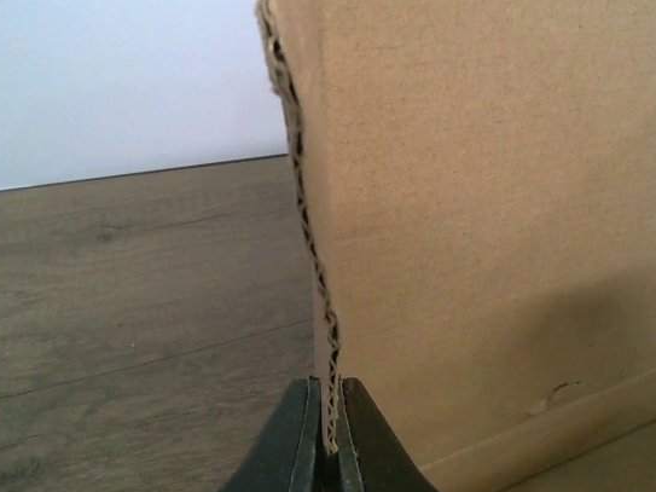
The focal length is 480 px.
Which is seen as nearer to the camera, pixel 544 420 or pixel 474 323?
pixel 474 323

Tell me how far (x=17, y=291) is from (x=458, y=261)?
319 millimetres

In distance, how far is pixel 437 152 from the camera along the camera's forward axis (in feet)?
0.37

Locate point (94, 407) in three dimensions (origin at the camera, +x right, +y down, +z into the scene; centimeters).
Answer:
(-13.0, 9.0, 26.2)

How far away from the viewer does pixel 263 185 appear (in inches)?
17.62

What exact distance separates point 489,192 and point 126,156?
1.402 ft

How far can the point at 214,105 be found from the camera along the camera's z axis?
0.47 meters

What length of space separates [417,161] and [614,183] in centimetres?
7.2

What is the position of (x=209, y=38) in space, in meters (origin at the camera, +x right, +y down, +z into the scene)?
(-0.109, -0.191, 0.428)

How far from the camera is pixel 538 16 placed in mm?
105

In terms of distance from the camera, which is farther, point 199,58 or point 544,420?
point 199,58

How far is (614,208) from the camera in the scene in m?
0.15

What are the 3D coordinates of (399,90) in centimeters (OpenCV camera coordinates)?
(1.5, -3.4, 10.1)

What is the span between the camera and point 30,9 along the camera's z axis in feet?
1.21

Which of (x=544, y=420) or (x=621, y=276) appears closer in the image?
(x=621, y=276)

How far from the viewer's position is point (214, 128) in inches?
18.96

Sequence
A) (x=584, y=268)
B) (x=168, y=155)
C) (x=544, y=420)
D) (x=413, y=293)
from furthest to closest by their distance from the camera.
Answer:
(x=168, y=155) > (x=544, y=420) > (x=584, y=268) > (x=413, y=293)

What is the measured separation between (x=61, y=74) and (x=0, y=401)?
28.2 centimetres

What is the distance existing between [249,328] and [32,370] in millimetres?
130

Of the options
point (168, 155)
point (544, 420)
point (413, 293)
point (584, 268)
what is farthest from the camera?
point (168, 155)

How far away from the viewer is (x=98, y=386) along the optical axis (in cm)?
27.3

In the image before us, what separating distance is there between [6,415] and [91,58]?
29.8cm

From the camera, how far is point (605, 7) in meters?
0.11
